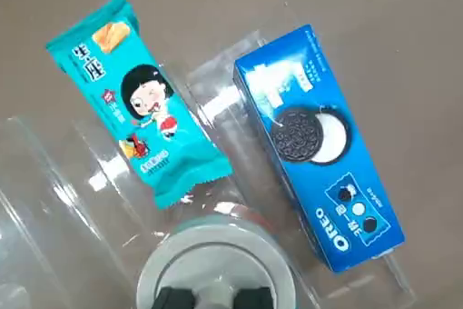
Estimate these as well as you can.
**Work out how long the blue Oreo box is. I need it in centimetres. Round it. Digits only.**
17

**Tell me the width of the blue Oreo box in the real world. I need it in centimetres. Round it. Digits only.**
6

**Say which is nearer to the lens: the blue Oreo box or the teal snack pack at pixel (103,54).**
teal snack pack

